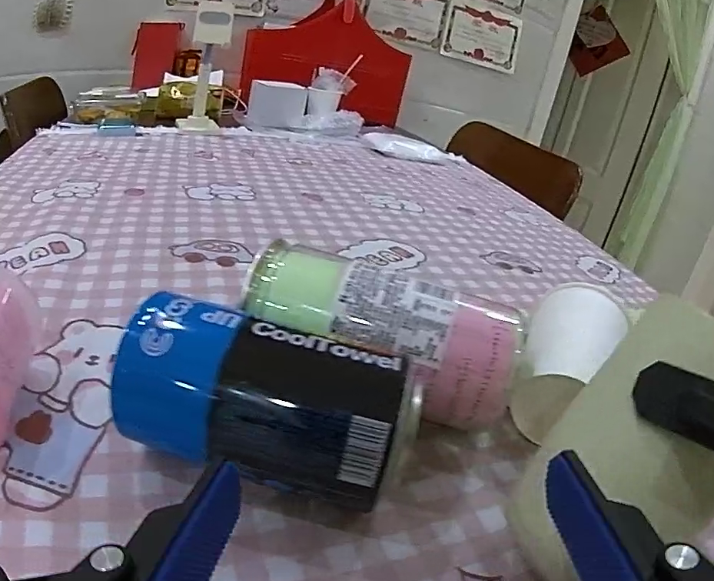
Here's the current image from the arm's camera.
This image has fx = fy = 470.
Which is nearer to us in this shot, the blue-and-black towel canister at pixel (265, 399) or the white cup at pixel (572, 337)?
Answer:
The closer one is the blue-and-black towel canister.
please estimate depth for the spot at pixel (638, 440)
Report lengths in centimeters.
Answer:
12.2 centimeters.
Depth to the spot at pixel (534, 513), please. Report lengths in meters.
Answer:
About 0.148 meters from the camera.
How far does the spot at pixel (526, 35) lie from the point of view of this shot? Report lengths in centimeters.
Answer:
137.2 centimeters or so.
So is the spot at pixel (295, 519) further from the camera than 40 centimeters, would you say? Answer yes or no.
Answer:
No.
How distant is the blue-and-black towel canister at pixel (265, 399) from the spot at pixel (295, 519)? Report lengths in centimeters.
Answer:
Somewhere around 5.9 centimeters.
